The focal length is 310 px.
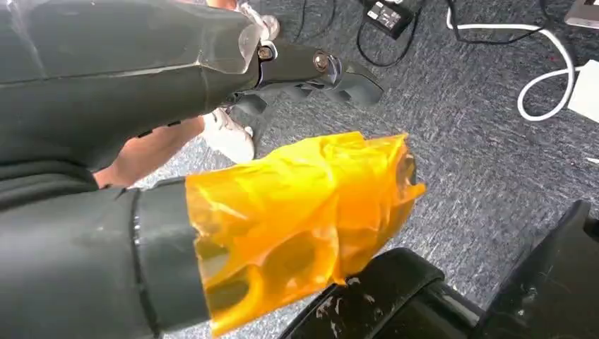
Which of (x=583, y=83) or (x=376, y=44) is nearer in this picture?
(x=583, y=83)

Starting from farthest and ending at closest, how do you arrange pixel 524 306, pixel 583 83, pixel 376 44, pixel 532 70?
pixel 376 44, pixel 532 70, pixel 583 83, pixel 524 306

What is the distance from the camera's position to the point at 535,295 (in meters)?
0.10

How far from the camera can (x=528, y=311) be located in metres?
0.10

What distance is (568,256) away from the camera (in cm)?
12.7

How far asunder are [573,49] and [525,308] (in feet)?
2.43

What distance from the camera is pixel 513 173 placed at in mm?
625

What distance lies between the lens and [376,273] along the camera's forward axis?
0.11 m

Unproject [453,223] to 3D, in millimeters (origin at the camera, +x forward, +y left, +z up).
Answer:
(679, -345, -117)

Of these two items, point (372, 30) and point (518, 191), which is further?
point (372, 30)

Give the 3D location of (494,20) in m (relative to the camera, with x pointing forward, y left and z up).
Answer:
(0.695, -0.448, 0.344)

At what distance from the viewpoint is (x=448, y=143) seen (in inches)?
28.22

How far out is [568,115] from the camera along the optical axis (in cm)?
58.3

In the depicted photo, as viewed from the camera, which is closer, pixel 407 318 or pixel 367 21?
pixel 407 318

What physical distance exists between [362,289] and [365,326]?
12 mm

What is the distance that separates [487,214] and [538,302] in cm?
63.0

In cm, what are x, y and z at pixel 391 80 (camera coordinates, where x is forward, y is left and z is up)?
(83.7, -25.4, 24.9)

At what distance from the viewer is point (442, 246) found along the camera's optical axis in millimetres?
685

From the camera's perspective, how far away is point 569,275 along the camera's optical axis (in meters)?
0.12

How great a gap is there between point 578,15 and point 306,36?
0.72 m

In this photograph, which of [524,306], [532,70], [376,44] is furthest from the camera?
[376,44]

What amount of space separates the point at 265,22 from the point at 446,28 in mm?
605
